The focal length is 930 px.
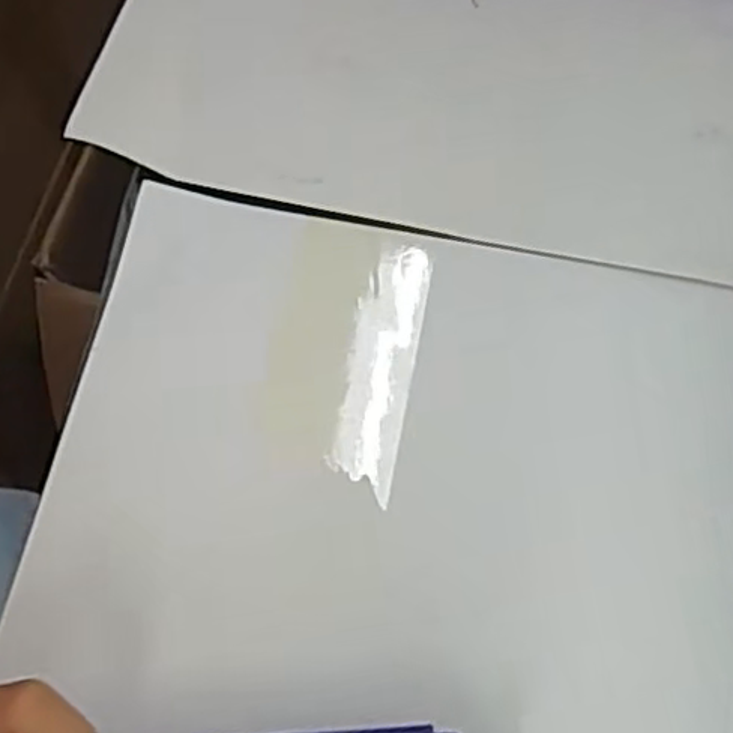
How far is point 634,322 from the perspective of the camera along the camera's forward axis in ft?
1.231

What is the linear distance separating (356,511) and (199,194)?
144 mm

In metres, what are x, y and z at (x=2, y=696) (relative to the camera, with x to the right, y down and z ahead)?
(-0.097, 0.088, 0.271)

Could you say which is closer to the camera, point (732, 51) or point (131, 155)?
point (131, 155)

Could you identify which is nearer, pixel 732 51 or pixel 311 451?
pixel 311 451

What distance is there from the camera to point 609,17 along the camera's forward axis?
0.432 meters

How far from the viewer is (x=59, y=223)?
0.735 meters

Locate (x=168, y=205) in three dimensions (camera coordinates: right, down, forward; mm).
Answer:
(-80, -66, 384)

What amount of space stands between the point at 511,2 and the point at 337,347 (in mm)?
199

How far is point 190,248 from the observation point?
0.381 m

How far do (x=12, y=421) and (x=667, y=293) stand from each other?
0.611m

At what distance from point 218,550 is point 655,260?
210 mm

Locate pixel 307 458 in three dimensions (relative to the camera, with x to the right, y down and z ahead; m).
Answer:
(-0.022, 0.035, 0.365)

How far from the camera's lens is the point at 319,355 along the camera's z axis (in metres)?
0.379

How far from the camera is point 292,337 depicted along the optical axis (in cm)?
38.0

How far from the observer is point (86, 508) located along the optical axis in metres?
0.349

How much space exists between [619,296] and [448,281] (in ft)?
0.234

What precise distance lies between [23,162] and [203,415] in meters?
0.554

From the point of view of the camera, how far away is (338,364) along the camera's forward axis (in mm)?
377

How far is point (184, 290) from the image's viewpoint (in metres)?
0.379
